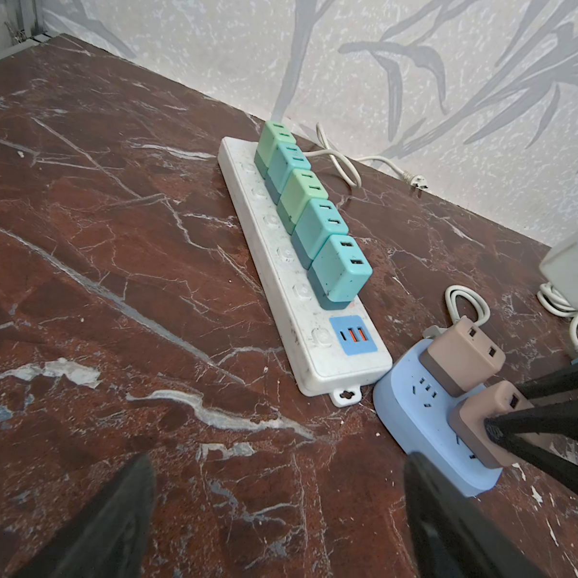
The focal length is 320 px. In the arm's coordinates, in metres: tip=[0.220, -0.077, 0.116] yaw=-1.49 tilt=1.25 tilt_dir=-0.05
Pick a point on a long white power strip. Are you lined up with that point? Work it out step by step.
Long white power strip: pixel (339, 358)
Spot straight below the gripper: (194, 540)
Error right in the image: about 0.085 m
Error up in the image: about 0.105 m
Image right, in the arm's axes = (cos(yaw), sin(yaw)) = (cos(-1.49), sin(-1.49)) = (0.081, -0.997)
Image up, in the arm's axes = (-sin(yaw), cos(yaw)) = (0.997, 0.081)
Move = error right * image right + error up * image up = 0.085 * (0.081, -0.997) + 0.105 * (0.997, 0.081) = (0.112, -0.076) m
New position = tip + move = (0.220, -0.077) + (0.112, -0.076) = (0.332, -0.153) m
Distance to move = sqrt(0.112^2 + (-0.076)^2) = 0.135 m
Lined up (within 0.02 m)? 0.135 >= 0.02, so no
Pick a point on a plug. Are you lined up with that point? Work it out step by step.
Plug: pixel (461, 358)
Spot straight below the gripper: (194, 540)
Error right in the image: about 0.172 m
Error up in the image: about 0.104 m
Image right, in the arm's axes = (cos(yaw), sin(yaw)) = (cos(-1.49), sin(-1.49)) = (0.081, -0.997)
Image up, in the arm's axes = (-sin(yaw), cos(yaw)) = (0.997, 0.081)
Move = error right * image right + error up * image up = 0.172 * (0.081, -0.997) + 0.104 * (0.997, 0.081) = (0.118, -0.163) m
New position = tip + move = (0.220, -0.077) + (0.118, -0.163) = (0.338, -0.240) m
Distance to move = sqrt(0.118^2 + (-0.163)^2) = 0.201 m
Lined up (within 0.02 m)? 0.201 >= 0.02, so no
